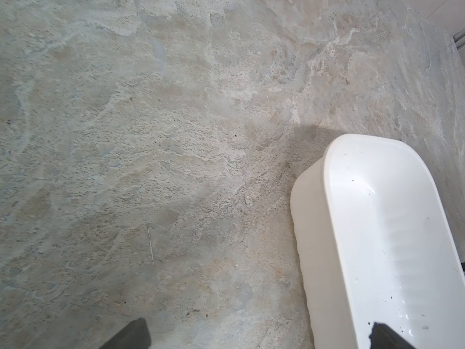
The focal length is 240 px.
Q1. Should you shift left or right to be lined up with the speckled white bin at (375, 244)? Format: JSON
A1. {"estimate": "right"}

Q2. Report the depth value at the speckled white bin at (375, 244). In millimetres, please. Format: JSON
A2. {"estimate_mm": 286}

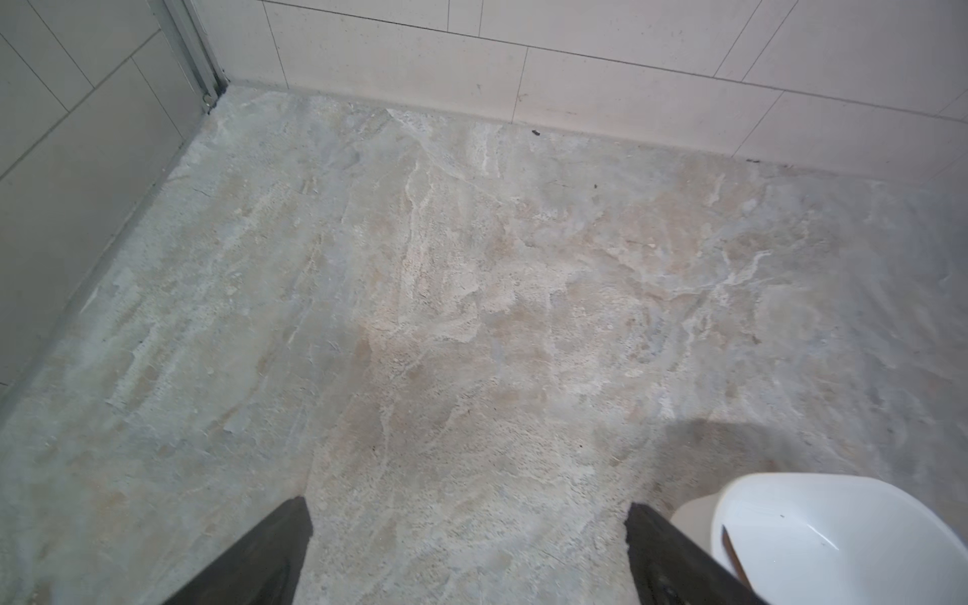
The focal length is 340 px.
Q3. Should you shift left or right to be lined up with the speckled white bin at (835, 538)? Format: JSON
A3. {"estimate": "right"}

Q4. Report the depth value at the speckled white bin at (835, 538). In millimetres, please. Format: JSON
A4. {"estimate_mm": 243}

